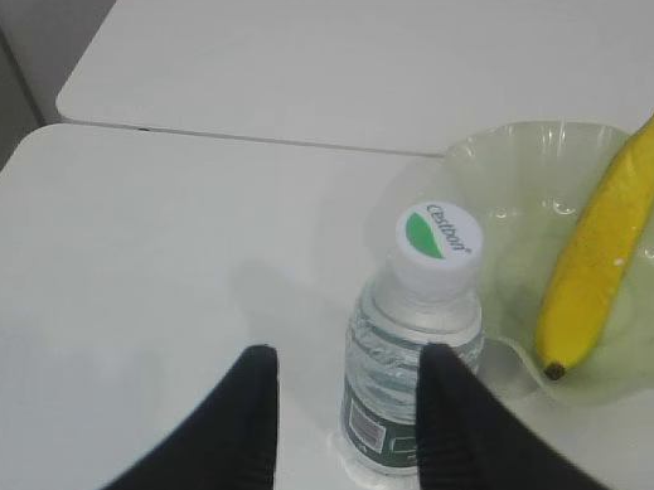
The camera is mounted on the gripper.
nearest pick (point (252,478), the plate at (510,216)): point (252,478)
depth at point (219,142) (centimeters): 50.7
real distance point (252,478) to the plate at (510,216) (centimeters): 39.3
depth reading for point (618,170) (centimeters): 41.8
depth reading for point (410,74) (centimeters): 57.2
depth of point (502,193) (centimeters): 44.8
